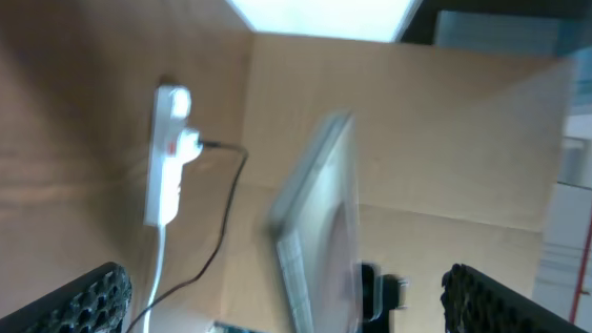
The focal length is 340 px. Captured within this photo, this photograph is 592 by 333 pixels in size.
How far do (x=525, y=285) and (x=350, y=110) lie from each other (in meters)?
0.595

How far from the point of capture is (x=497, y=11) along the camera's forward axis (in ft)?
2.577

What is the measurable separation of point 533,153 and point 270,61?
67.5 cm

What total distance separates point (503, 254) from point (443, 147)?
0.969ft

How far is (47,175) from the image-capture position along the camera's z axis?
0.323 m

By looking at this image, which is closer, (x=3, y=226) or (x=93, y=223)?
(x=3, y=226)

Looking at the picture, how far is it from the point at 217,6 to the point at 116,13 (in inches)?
12.08

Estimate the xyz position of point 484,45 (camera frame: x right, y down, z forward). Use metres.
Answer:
(0.444, -0.286, 0.804)

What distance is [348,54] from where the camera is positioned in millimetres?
865

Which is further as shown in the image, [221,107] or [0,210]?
[221,107]

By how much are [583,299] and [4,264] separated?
10.818ft

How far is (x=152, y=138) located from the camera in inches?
19.54

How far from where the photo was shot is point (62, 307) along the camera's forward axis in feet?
0.232

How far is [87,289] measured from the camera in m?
0.079

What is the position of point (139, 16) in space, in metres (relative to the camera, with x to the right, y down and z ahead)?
(-0.198, -0.190, 0.423)

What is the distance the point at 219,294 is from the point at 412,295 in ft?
1.681

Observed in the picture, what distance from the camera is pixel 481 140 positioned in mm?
817

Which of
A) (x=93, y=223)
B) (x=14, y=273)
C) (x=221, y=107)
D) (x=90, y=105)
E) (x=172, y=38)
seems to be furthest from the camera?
(x=221, y=107)

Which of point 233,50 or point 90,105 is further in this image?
point 233,50

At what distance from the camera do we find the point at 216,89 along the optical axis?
2.316 feet

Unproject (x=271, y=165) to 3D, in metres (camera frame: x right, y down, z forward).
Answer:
(-0.065, -0.003, 0.917)

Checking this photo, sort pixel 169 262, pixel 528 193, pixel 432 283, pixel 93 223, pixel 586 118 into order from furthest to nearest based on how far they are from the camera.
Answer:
pixel 586 118
pixel 432 283
pixel 528 193
pixel 169 262
pixel 93 223

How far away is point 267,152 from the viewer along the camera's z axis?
36.10 inches
